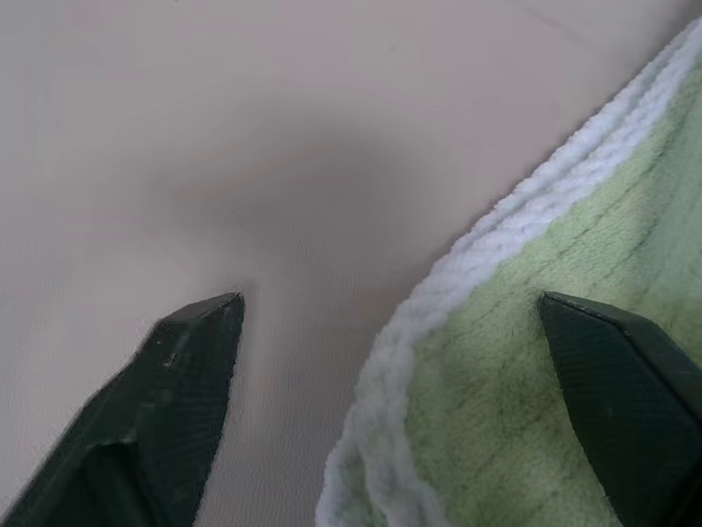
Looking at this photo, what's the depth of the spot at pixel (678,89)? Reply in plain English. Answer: The spot at pixel (678,89) sits 114mm from the camera.
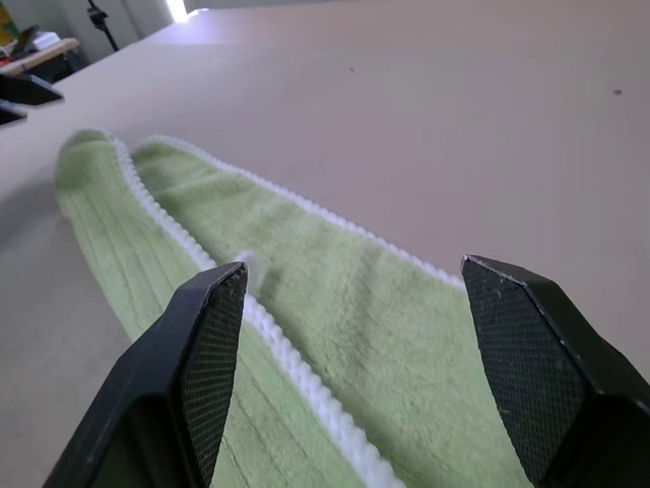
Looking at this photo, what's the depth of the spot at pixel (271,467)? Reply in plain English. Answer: The spot at pixel (271,467) sits 148mm from the camera.
